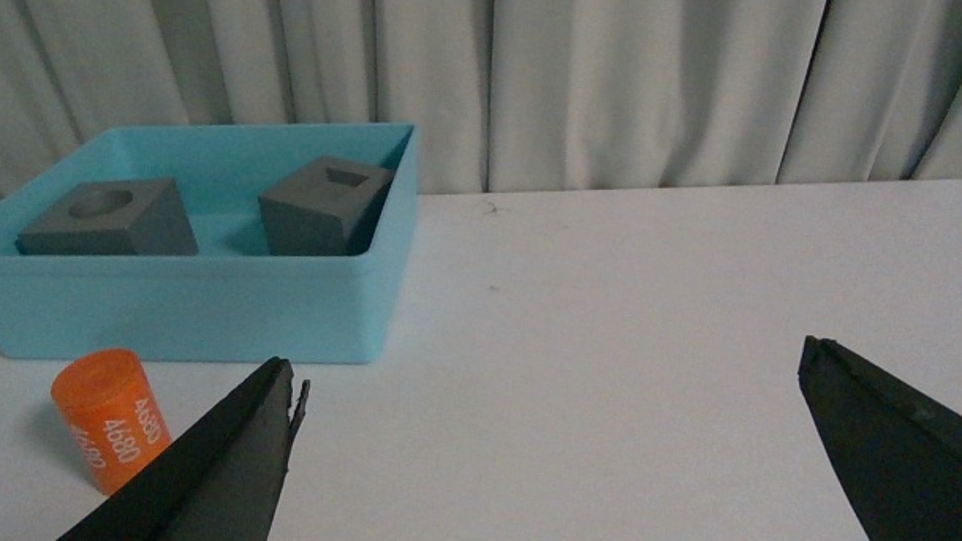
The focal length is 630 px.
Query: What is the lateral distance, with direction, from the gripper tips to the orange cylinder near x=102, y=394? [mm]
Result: 213 mm to the left
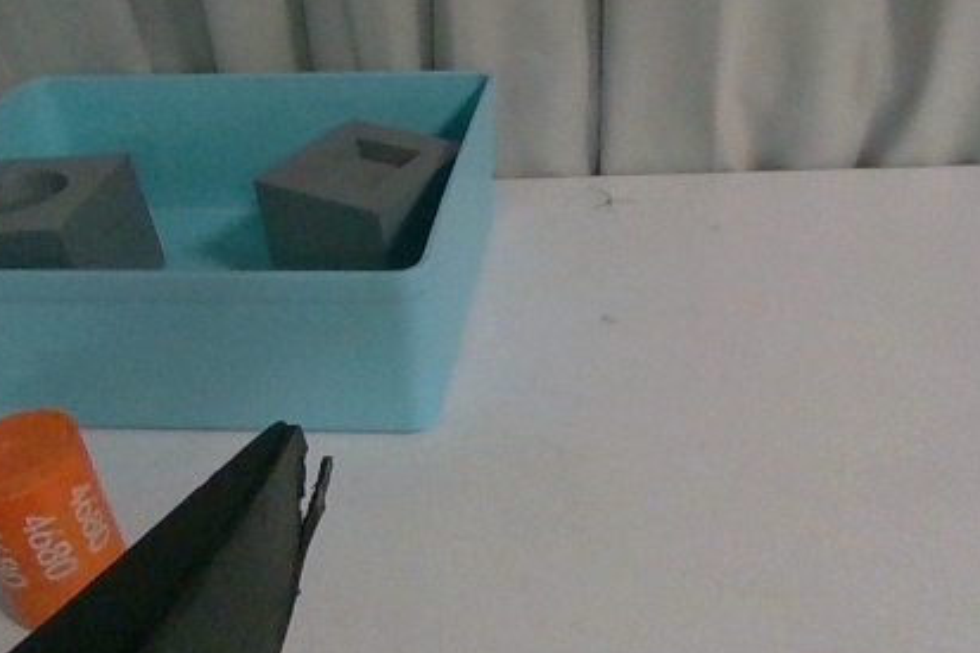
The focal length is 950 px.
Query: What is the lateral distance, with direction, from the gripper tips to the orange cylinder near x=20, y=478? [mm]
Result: 214 mm to the left
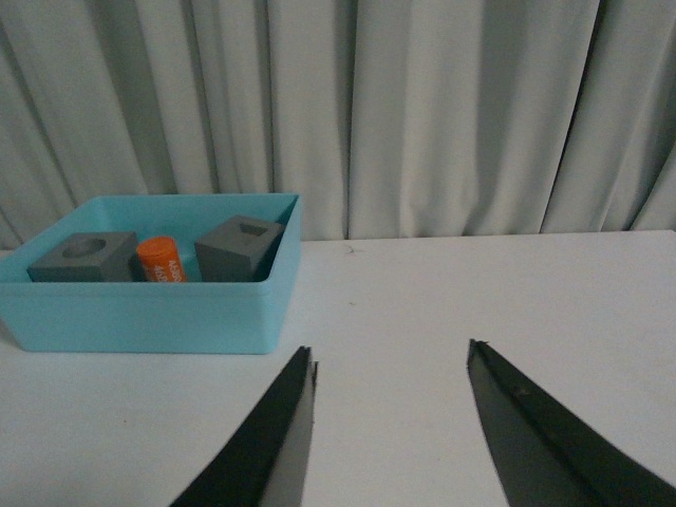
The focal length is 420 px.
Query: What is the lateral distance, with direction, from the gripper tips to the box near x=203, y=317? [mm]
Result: 151 mm to the left
